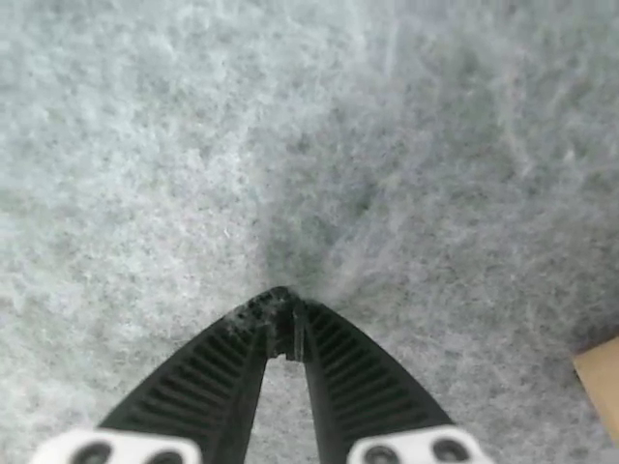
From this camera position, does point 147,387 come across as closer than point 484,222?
Yes

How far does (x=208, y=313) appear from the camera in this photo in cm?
12.0

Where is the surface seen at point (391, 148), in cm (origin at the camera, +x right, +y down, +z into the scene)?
(1.7, -2.0, 10.3)

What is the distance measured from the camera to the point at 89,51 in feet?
0.315

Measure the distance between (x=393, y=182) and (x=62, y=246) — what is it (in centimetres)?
8.6

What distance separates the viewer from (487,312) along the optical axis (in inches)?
4.65

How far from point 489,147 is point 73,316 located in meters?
0.117

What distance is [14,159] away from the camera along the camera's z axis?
0.105 metres

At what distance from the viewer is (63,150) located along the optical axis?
10.4cm

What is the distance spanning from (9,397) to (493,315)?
0.143m

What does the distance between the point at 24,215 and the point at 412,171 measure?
0.318 ft

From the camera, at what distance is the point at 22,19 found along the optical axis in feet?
0.307

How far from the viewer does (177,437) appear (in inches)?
3.02

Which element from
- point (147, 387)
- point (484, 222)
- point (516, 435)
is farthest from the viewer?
point (516, 435)

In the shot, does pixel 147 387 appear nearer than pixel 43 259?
Yes

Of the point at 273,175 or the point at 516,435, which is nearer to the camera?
the point at 273,175

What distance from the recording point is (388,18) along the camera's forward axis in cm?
9.2

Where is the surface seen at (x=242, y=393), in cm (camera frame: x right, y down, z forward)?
(-1.6, 3.4, 9.1)

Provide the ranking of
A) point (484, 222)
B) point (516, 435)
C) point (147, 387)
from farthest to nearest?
point (516, 435)
point (484, 222)
point (147, 387)

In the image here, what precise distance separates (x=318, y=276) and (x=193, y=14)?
0.068 metres

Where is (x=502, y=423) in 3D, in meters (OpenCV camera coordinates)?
(0.055, 0.058, 0.132)

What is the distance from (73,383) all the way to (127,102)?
83mm

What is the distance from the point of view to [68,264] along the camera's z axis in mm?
115
